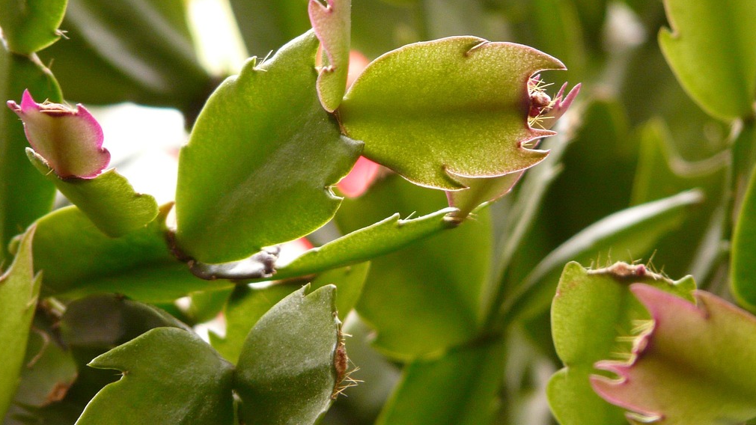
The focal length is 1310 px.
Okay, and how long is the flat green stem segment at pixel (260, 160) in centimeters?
3.8
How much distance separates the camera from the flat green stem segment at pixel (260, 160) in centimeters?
20.4
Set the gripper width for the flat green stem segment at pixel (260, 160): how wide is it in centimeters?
2.6
